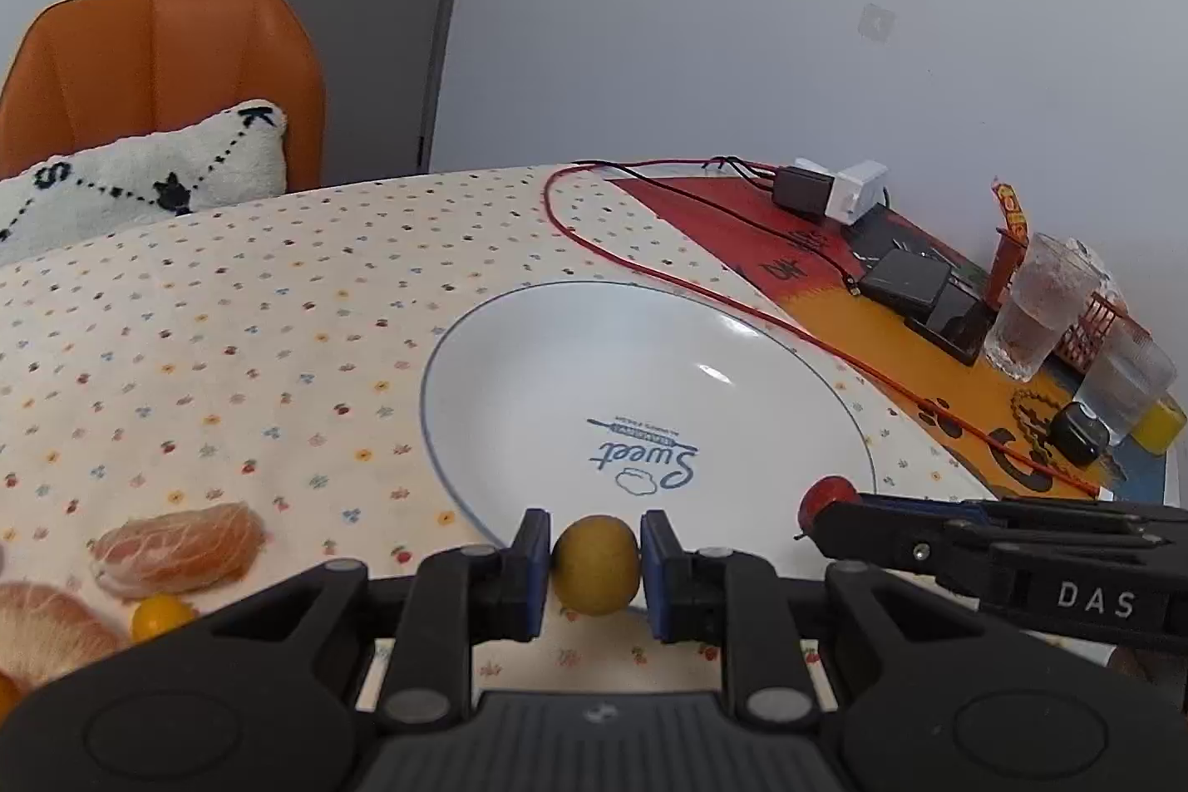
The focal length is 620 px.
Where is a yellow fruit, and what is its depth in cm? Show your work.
Pixel: (597, 566)
Endpoints: (596, 515), (596, 617)
Size in pixels = 617 − 515 = 102 px
Physical size ≈ 2.4 cm
Depth = focal length × physical size ÷ size in pixels = 620 × 2.4 ÷ 102 = 14.6 cm
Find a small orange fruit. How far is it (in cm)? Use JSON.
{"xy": [160, 614], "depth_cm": 15.7}
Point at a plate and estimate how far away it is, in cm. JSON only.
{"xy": [524, 396], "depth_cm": 30.3}
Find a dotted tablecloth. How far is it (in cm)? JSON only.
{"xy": [191, 321], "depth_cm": 30.1}
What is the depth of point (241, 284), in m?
0.339
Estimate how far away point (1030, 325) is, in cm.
45.9
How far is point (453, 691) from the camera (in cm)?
6.3
